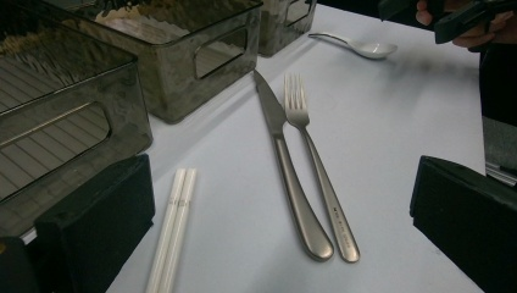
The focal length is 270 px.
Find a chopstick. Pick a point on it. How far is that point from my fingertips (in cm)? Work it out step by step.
Where the fingertips would meet: at (281, 164), depth ≈ 11.4 cm
Chopstick: at (185, 186), depth ≈ 19.9 cm
Forward = object depth − fingertip depth = 19.9 − 11.4 = 8.5 cm
Right of the fingertips ≈ -6.4 cm
Down from the fingertips ≈ 2.2 cm
Straight-line distance = √(forward² + right² + down²) = √(8.5² + (-6.4)² + 2.2²) = 10.9 cm
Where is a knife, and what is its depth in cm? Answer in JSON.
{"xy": [316, 242], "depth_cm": 17.3}
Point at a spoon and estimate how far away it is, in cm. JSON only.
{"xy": [371, 50], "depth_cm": 38.4}
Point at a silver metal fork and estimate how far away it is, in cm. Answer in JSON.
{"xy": [296, 112], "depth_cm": 27.4}
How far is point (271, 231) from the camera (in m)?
0.181
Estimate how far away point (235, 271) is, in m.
0.161
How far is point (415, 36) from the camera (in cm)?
47.0
